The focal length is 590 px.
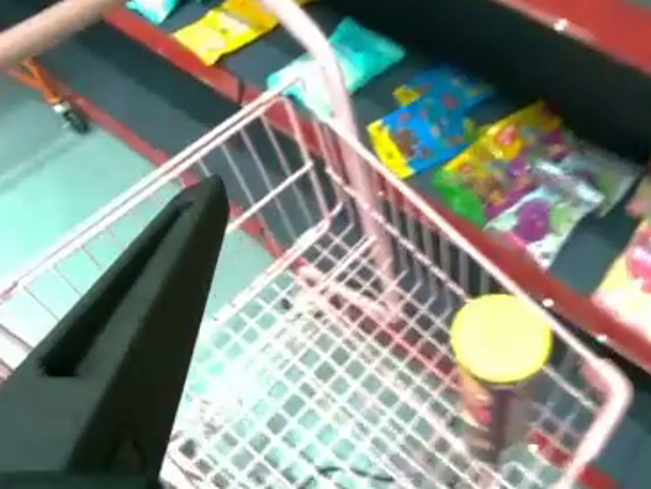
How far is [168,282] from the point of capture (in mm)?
98

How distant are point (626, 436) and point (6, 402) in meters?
1.153

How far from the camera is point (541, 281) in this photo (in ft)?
2.501

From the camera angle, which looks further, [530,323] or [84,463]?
[530,323]

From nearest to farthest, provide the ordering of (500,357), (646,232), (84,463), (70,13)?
1. (84,463)
2. (500,357)
3. (70,13)
4. (646,232)

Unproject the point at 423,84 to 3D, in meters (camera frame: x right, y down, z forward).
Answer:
(0.166, -0.267, 0.949)

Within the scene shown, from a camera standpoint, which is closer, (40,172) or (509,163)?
(509,163)

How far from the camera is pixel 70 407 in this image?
78mm

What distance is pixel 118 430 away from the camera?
84 millimetres

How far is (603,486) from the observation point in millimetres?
987

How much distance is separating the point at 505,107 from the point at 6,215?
139.4 cm

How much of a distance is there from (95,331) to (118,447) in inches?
0.69

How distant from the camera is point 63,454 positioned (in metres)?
0.072

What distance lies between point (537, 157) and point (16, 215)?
1.426 m

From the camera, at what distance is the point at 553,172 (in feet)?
2.616

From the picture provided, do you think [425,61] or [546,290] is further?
[425,61]

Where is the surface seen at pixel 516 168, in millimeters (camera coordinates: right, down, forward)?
(285, -113, 828)

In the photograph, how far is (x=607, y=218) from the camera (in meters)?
0.789

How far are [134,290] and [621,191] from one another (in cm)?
85.1

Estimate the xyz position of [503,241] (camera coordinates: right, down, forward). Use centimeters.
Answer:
(24.6, -0.4, 77.2)

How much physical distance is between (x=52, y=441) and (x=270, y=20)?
3.477 feet

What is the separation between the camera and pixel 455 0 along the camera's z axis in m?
0.902

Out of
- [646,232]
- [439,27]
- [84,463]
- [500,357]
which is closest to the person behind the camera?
[84,463]
